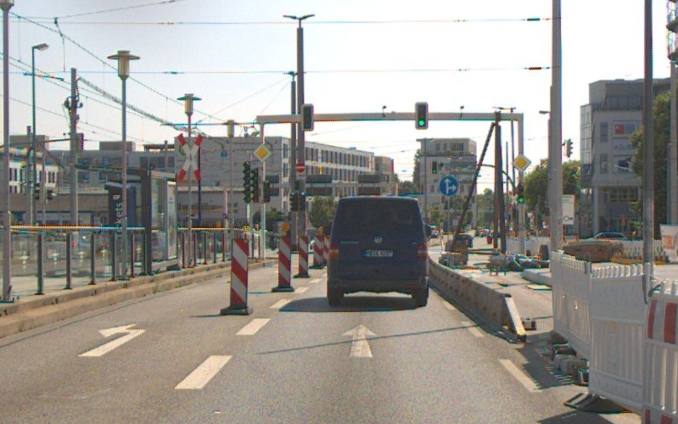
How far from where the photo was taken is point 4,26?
19481 millimetres

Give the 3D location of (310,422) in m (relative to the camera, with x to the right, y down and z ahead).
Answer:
(-0.21, 1.50, 10.22)

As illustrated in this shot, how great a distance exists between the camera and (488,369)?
1415 cm

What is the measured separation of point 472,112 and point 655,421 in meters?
47.6

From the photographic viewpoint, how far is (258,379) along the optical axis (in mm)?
13163

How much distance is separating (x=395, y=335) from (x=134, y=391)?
6701 mm

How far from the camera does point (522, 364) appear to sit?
14.7 meters

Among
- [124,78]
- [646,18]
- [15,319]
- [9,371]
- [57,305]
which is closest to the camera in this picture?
[9,371]

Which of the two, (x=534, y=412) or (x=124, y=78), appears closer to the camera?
(x=534, y=412)

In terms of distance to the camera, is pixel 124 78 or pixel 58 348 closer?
pixel 58 348

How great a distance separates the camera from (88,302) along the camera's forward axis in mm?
22941

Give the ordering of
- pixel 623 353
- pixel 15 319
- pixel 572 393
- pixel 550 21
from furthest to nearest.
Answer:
1. pixel 550 21
2. pixel 15 319
3. pixel 572 393
4. pixel 623 353

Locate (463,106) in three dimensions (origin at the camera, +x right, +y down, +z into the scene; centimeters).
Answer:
(512, -412, 5605)

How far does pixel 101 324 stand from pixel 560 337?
6.80 m

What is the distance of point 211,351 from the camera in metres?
15.9

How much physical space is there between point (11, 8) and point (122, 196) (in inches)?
437

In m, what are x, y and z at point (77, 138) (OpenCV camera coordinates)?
(-14.52, -3.88, 76.52)

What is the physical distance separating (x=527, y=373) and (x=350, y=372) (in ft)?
5.87

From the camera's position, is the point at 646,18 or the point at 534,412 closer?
the point at 534,412

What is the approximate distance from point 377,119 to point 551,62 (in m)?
16.0

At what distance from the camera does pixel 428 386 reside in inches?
502

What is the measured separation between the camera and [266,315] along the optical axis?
2228 centimetres

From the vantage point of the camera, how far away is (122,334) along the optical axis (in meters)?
18.3
